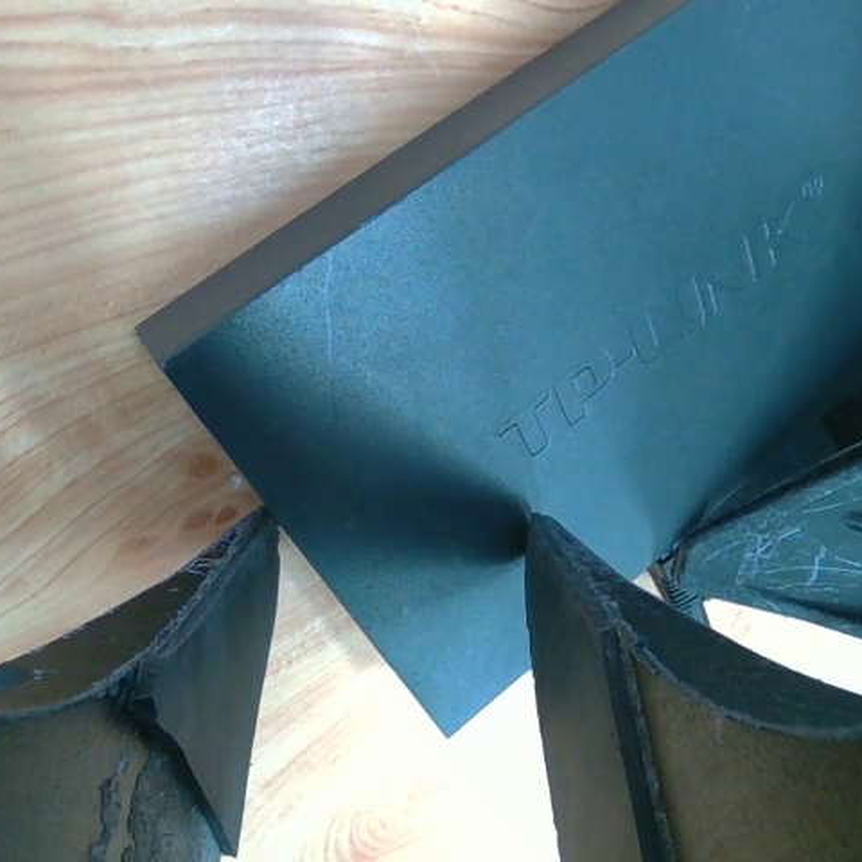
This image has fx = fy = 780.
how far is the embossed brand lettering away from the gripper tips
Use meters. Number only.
0.069
